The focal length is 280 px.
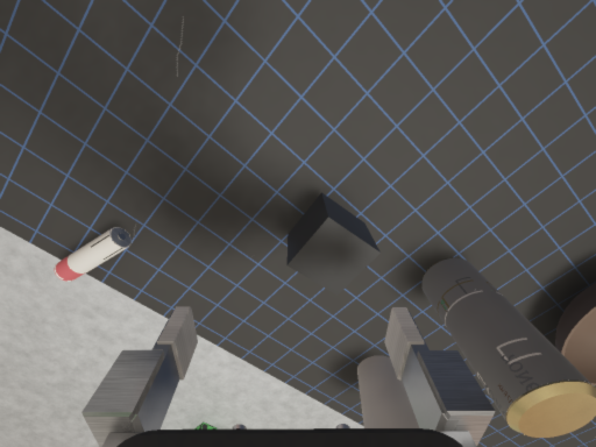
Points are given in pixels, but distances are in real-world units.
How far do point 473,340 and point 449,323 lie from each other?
0.091ft

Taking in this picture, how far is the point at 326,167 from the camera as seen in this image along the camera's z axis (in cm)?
23.2

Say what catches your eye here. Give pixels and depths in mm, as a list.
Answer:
- cube [330, 245]: 206 mm
- battery [93, 254]: 241 mm
- can [509, 353]: 180 mm
- cup [383, 396]: 288 mm

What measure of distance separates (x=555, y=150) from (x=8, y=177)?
0.452 metres

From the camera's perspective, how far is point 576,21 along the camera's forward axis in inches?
7.49

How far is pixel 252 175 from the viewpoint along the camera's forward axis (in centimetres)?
23.4

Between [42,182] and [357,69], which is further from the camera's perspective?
[42,182]

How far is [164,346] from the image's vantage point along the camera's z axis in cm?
12.3

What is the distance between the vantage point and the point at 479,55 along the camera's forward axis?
198 millimetres

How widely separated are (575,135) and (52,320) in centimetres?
173.6

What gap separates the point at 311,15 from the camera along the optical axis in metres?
0.186

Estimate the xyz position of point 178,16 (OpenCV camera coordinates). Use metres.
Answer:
(-0.079, -0.137, 0.185)

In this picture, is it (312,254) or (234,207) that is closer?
(312,254)

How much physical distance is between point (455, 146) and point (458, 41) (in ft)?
0.241

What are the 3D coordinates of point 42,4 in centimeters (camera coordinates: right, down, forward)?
(-16.6, -14.2, 18.1)

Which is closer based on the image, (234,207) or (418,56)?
(418,56)

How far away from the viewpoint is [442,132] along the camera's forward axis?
0.221 metres

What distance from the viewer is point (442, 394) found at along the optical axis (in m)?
0.104
